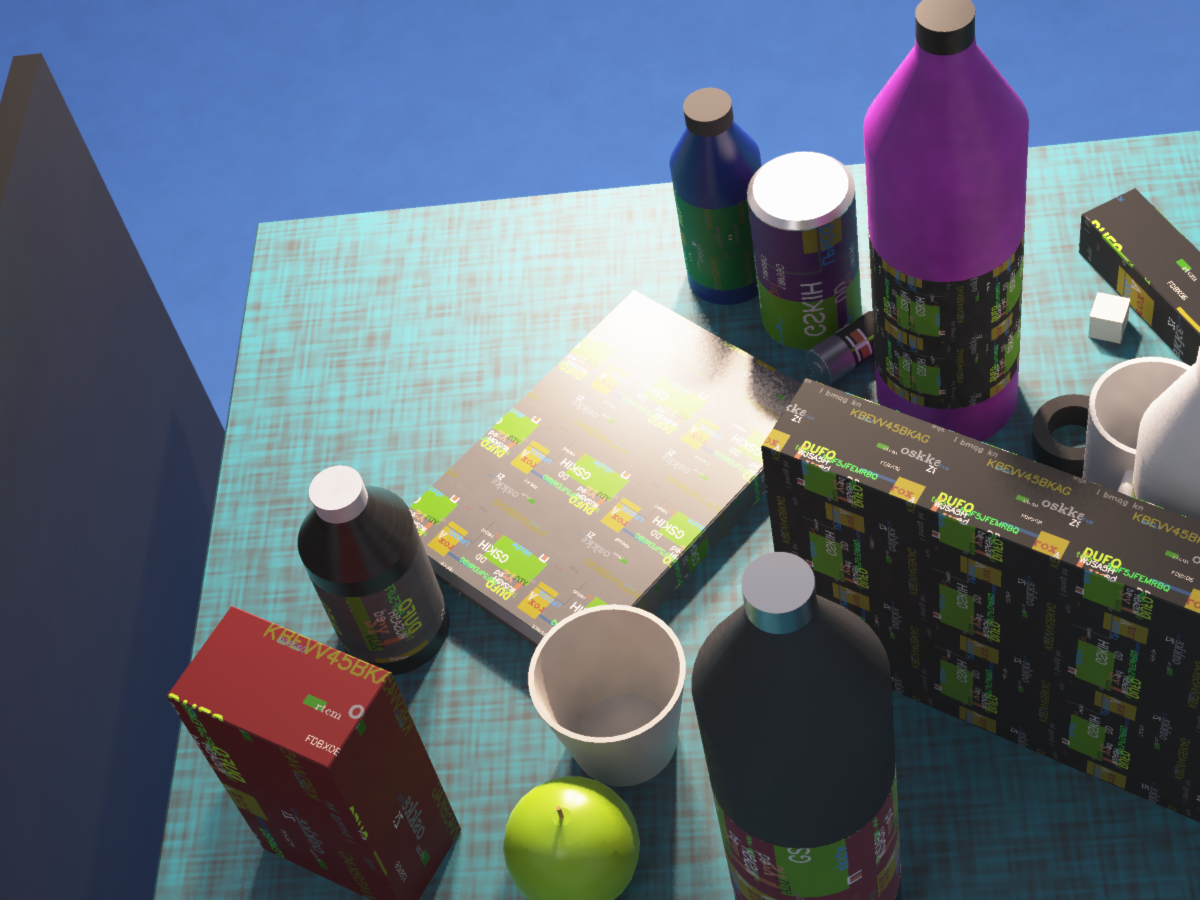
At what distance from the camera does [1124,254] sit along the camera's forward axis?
48.53 inches

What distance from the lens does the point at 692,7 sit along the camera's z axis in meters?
2.82

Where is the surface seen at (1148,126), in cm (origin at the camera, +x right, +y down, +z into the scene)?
(71.8, -42.4, 255.3)

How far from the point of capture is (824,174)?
1.20 meters

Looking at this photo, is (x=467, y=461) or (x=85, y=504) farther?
(x=85, y=504)

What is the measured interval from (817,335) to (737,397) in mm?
74

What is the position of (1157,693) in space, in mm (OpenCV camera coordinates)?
(275, 120, 963)

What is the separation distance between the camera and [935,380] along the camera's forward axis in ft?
3.80

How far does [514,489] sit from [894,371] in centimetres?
24.3

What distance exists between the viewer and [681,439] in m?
1.21

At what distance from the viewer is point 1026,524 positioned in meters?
0.94

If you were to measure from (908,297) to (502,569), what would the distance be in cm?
28.9

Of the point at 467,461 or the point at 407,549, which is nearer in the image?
the point at 407,549

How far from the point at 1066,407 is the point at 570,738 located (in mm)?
382

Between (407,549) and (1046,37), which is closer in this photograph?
(407,549)

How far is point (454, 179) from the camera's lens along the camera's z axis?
8.794 ft

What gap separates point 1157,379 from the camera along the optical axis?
1.11 meters

